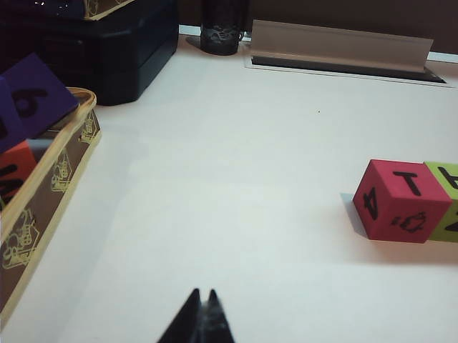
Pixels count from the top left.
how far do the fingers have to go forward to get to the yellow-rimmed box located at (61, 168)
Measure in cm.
That'd be 17.4 centimeters.
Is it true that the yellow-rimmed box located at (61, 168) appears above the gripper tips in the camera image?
Yes.
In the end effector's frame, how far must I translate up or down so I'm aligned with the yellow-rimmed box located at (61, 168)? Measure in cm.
You'd move 5.0 centimeters down.
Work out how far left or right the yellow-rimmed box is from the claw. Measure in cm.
Probably 13.7 centimeters left.
